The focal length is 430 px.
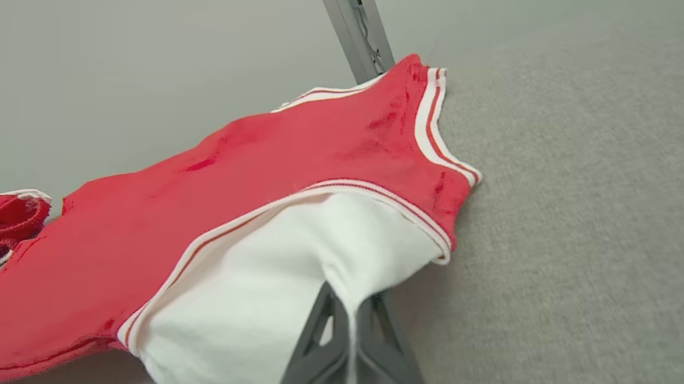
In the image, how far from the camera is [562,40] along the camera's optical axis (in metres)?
0.345

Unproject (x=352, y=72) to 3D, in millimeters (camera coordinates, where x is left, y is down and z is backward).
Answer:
(-16, -187, -712)

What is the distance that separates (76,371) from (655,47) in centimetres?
40.6

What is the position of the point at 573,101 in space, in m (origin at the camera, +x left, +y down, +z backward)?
(-0.138, -0.054, -0.263)

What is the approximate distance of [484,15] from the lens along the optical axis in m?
0.650

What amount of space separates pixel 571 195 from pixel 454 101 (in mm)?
142

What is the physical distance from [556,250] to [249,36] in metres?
0.620

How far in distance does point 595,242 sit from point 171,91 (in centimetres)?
72.3

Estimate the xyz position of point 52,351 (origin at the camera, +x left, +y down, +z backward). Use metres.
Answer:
(0.151, 0.082, -0.215)

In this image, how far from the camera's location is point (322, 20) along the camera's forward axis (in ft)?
2.210

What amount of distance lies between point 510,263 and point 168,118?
0.723 m

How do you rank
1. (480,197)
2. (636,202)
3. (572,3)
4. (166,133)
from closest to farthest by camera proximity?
1. (636,202)
2. (480,197)
3. (572,3)
4. (166,133)

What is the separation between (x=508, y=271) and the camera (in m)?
0.180

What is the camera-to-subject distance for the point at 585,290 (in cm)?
16.0

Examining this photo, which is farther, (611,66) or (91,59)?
(91,59)

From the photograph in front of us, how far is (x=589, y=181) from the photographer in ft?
0.668

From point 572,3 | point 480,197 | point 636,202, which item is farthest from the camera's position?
point 572,3

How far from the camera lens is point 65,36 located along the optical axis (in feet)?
2.358

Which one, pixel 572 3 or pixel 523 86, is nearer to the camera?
pixel 523 86

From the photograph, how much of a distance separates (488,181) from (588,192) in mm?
49

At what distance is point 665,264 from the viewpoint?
0.156m

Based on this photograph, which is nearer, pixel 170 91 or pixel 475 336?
pixel 475 336

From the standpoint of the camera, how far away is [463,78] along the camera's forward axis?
353mm
